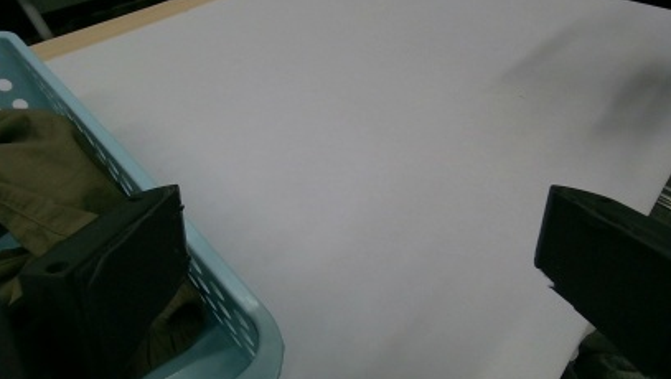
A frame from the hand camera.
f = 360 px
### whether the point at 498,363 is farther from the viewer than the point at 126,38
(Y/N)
N.

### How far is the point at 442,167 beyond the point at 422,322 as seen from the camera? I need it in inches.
2.9

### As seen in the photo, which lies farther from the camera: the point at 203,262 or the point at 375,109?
point at 375,109

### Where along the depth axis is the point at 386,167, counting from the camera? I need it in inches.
10.4

